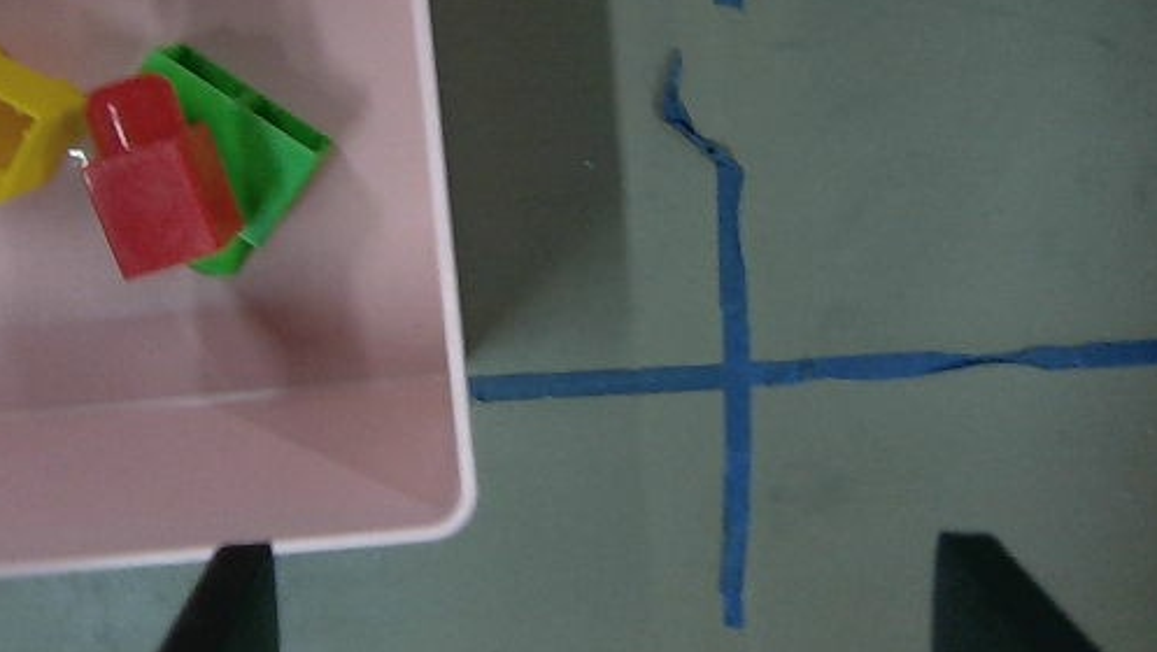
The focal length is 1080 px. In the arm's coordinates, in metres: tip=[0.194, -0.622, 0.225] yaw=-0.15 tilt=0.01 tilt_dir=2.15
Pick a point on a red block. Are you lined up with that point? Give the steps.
Red block: at (154, 178)
Where the gripper would land: (559, 267)
Error right in the image ≈ -0.121 m
Error up in the image ≈ 0.041 m
Image right, in the arm's axes = (cos(yaw), sin(yaw)) = (cos(-0.15), sin(-0.15)) = (0.989, -0.149)
Image up, in the arm's axes = (-sin(yaw), cos(yaw)) = (0.149, 0.989)
Move = error right × image right + error up × image up = -0.121 × (0.989, -0.149) + 0.041 × (0.149, 0.989) = (-0.114, 0.059) m
New position = tip + move = (0.194, -0.622) + (-0.114, 0.059) = (0.080, -0.563) m
Length of the move = √((-0.114)² + 0.059²) = 0.128 m
Lined up (within 0.02 m)? 0.128 ≥ 0.02, so no
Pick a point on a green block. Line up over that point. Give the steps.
Green block: at (273, 150)
Where the gripper would land: (559, 267)
Error right in the image ≈ -0.092 m
Error up in the image ≈ 0.047 m
Image right, in the arm's axes = (cos(yaw), sin(yaw)) = (cos(-0.15), sin(-0.15)) = (0.989, -0.149)
Image up, in the arm's axes = (-sin(yaw), cos(yaw)) = (0.149, 0.989)
Move = error right × image right + error up × image up = -0.092 × (0.989, -0.149) + 0.047 × (0.149, 0.989) = (-0.084, 0.060) m
New position = tip + move = (0.194, -0.622) + (-0.084, 0.060) = (0.110, -0.562) m
Length of the move = √((-0.084)² + 0.060²) = 0.103 m
Lined up to begin with (within 0.02 m)? 0.103 ≥ 0.02, so no
